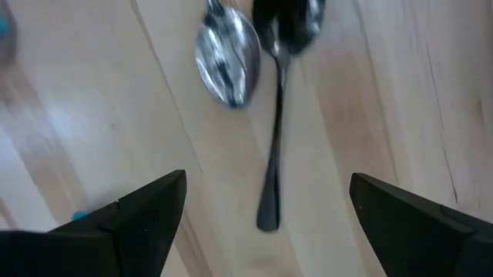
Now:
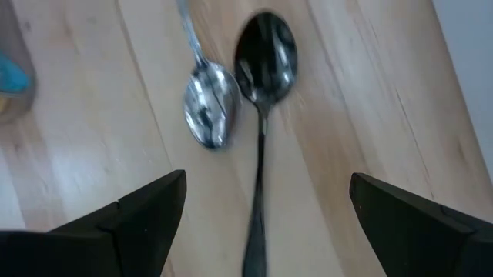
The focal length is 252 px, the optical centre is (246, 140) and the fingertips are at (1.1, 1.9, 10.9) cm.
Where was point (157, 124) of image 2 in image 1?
[166, 78]
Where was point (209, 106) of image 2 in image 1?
[228, 61]
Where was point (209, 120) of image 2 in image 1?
[229, 78]
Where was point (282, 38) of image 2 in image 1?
out of view
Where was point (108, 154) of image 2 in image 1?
[112, 109]
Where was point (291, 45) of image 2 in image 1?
out of view
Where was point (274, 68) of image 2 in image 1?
[303, 20]
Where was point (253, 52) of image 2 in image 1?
out of view
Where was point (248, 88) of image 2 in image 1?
[271, 40]
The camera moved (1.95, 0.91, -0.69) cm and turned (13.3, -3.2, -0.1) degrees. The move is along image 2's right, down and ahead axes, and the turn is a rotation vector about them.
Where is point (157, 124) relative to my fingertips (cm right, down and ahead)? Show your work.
In image 1: (166, 78)
Lens distortion: small
Without the rotation = (166, 78) rotated by (-13.3, 3.2, 0.1) degrees = (183, 138)
Shift in x = 183 − 157 = 26 px
Pixels from centre = 183 − 246 = -63 px
Depth = (focal length × move right − pixels from centre × move ahead) ÷ shift = (252 × 1.95 − (-63) × (-0.69)) ÷ 26 = (491.4 − 43.47) ÷ 26 = 447.93 ÷ 26 = 17.2 cm
Right of the camera = (x − centre x) × depth ÷ focal length = (157 − 246) × 17.2 ÷ 252 = -6.1 cm
Down from the camera = (y − centre y) × depth ÷ focal length = (124 − 140) × 17.2 ÷ 252 = -1.1 cm
From the fingertips = (right, down, depth) − fingertips = (-6.1, -1.1, 17.2) − (1.1, 1.9, 10.9) = (-7.2, -3.0, 6.3) cm
Between the fingers? no
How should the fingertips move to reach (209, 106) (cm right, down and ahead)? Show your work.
In image 1: (228, 61)
Lens distortion: small
Without the rotation = (228, 61) rotated by (-13.3, 3.2, 0.1) degrees = (243, 122)
Shift in x = 243 − 209 = 34 px
Pixels from centre = 243 − 246 = -3 px
Depth = (focal length × move right − pixels from centre × move ahead) ÷ shift = (252 × 1.95 − (-3) × (-0.69)) ÷ 34 = (491.4 − 2.07) ÷ 34 = 489.33 ÷ 34 = 14.4 cm
Right of the camera = (x − centre x) × depth ÷ focal length = (209 − 246) × 14.4 ÷ 252 = -2.1 cm
Down from the camera = (y − centre y) × depth ÷ focal length = (106 − 140) × 14.4 ÷ 252 = -1.9 cm
From the fingertips = (right, down, depth) − fingertips = (-2.1, -1.9, 14.4) − (1.1, 1.9, 10.9) = (-3.2, -3.8, 3.5) cm
Between the fingers? no
